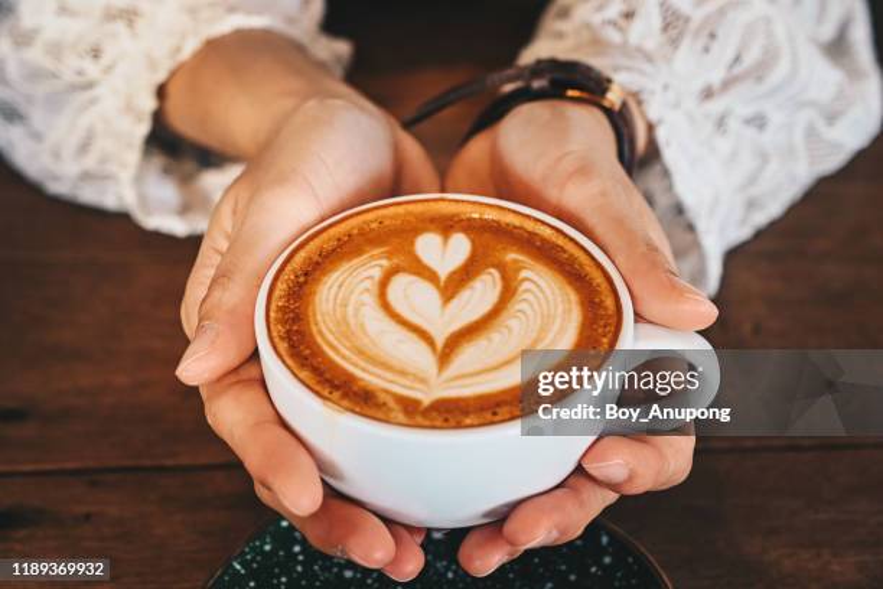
Prompt: For this photo, is the spot at x=495, y=256 or the cup rim closer to the camera?
Response: the cup rim

Prompt: For this photo, is the spot at x=649, y=108 or the latte coffee closer to the camera?
Response: the latte coffee

Prompt: For this photo, is the spot at x=224, y=494 or the white coffee cup closer to the camera?
Response: the white coffee cup

Prompt: From this vantage point, how far off is the spot at x=543, y=358? A rough figure will do.
Response: approximately 37cm

Prompt: Using depth, how far is the cup rim located at x=401, y=429 from the latte coffee located at x=435, y=311? A rough figure will do.
Response: approximately 6cm

Prompt: Taking depth into account, what's the distance between the spot at x=543, y=358 and the white coffee cup located at x=437, y=455? A rough figure will do.
Response: approximately 5cm

Prompt: Roughly how far is the spot at x=224, y=494 from the spot at x=495, y=256 in the actual scene? A rough figure will do.
Response: approximately 12cm

